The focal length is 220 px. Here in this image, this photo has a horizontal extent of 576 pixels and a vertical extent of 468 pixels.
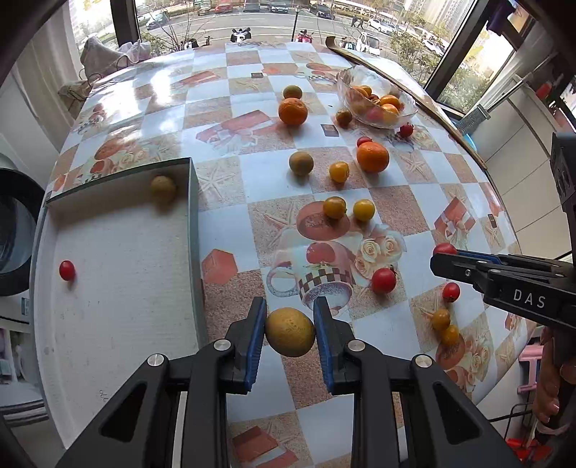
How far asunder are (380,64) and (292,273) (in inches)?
21.91

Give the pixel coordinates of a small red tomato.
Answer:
[67,270]

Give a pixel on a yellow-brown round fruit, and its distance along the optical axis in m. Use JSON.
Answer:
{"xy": [290, 332], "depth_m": 0.103}

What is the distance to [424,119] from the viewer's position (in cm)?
31.9

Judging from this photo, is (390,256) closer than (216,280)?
No

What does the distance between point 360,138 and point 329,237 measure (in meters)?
0.139

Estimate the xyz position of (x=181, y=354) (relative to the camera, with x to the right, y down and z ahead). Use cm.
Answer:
(-8.6, 8.6, 14.7)

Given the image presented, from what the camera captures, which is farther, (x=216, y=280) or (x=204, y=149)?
(x=204, y=149)

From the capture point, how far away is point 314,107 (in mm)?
271

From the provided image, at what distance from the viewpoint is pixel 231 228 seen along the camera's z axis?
19.4 centimetres

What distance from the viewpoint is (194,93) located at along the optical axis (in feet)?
0.844

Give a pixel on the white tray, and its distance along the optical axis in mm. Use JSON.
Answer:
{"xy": [119, 288], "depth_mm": 154}

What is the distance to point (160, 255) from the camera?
0.172m

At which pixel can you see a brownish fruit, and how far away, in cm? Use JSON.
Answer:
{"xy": [163, 187], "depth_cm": 17.3}

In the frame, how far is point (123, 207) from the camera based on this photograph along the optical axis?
0.181 m

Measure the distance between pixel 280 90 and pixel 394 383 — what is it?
1.191ft

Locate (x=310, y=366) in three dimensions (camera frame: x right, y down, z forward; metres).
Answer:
(0.016, 0.099, 0.162)

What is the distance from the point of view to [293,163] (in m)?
0.208

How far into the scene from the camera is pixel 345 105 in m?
0.260

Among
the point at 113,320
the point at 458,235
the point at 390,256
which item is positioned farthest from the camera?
the point at 458,235

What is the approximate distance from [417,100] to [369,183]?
0.294m
